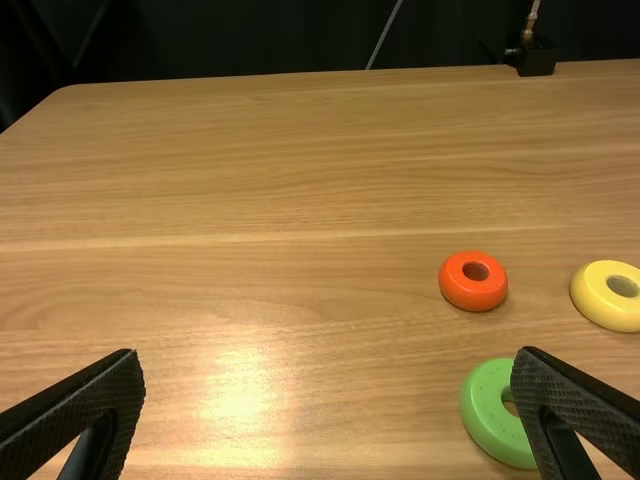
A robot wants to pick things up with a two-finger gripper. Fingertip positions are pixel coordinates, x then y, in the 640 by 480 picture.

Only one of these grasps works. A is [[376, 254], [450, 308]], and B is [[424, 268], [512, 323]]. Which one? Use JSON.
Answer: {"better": "B", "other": "finger_hits_object"}

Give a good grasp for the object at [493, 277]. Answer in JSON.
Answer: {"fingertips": [[423, 272], [521, 304]]}

